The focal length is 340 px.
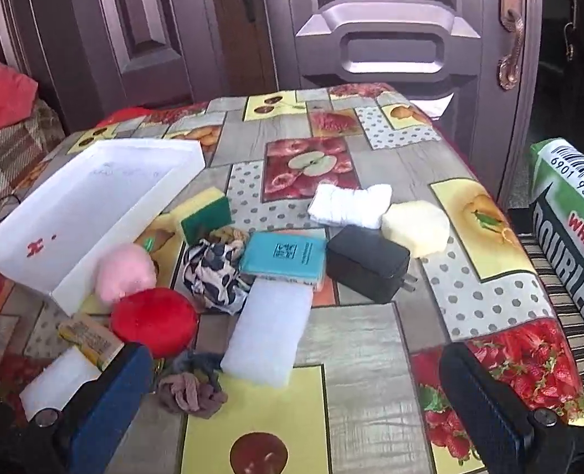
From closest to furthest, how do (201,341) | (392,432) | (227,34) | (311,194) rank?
(392,432), (201,341), (311,194), (227,34)

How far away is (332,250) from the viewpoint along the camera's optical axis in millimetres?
290

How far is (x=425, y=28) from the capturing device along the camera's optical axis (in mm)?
753

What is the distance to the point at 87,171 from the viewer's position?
54.1cm

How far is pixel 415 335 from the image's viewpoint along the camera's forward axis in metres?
0.257

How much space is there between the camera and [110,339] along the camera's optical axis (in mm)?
213

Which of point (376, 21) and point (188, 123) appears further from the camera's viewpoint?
point (376, 21)

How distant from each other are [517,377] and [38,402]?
0.338 meters

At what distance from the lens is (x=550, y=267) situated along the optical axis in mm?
494

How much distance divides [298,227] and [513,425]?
1.052 ft

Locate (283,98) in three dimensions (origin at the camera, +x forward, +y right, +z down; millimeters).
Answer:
(672, -17, -288)

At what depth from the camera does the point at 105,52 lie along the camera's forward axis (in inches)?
32.65

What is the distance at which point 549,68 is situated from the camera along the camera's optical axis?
5.193ft

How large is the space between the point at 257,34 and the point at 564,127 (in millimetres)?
1959

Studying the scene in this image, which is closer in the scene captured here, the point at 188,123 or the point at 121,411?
the point at 121,411

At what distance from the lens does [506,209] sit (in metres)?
1.101

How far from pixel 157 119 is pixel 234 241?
0.504 metres

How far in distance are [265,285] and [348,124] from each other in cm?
37.3

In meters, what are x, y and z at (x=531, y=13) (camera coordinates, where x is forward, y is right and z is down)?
(0.628, 0.675, -0.644)

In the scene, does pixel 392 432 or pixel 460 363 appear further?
pixel 392 432

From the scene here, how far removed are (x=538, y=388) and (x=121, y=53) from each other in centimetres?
117.3

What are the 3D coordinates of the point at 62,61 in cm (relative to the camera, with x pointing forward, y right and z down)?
(73.8, -67.7, -52.2)

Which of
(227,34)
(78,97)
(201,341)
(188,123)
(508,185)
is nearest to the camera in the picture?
(201,341)
